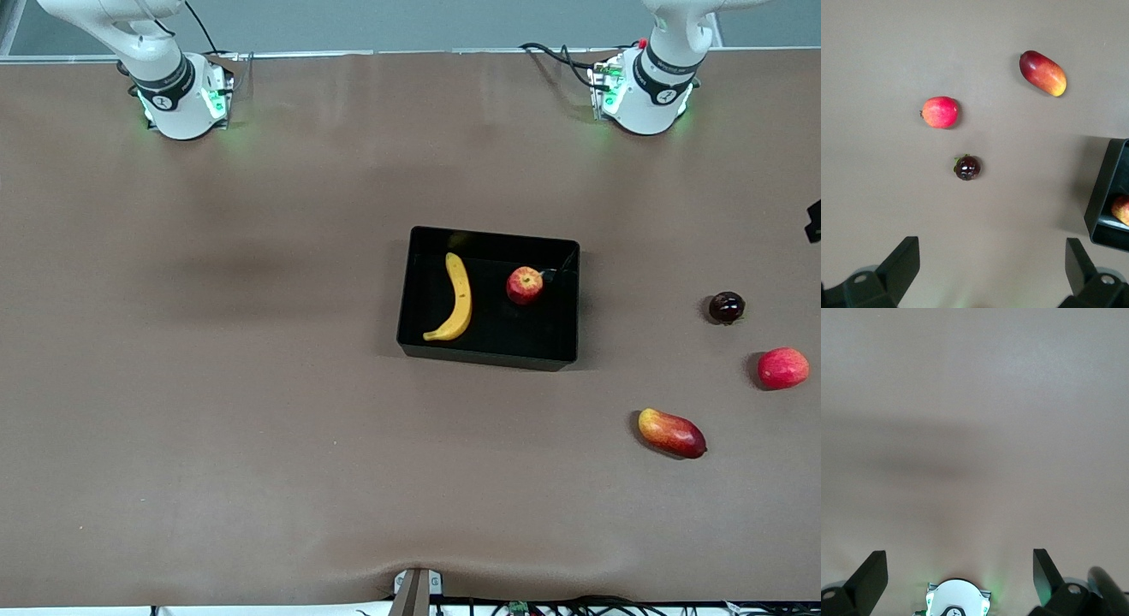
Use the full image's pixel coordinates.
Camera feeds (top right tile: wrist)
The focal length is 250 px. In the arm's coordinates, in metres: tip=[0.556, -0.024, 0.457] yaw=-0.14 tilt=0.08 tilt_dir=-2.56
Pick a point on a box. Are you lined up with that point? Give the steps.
Box: at (1101, 192)
Where the gripper would land: (1014, 156)
Gap right in the picture: about 0.193 m
Gap up in the picture: about -0.076 m
Picture right, in the arm's axes = (cos(yaw), sin(yaw)) = (cos(-0.14), sin(-0.14)) = (0.990, -0.140)
Picture up, in the arm's axes = (-sin(yaw), cos(yaw)) = (0.140, 0.990)
Move = gap right * picture right + gap up * picture up = 0.193 * (0.990, -0.140) + (-0.076) * (0.140, 0.990) = (0.180, -0.102) m
Goal = tip + move = (0.556, -0.024) + (0.180, -0.102) = (0.736, -0.126) m
Length of the move = sqrt(0.180^2 + (-0.102)^2) = 0.207 m
Lined up (within 0.02 m)? 0.207 >= 0.02, so no
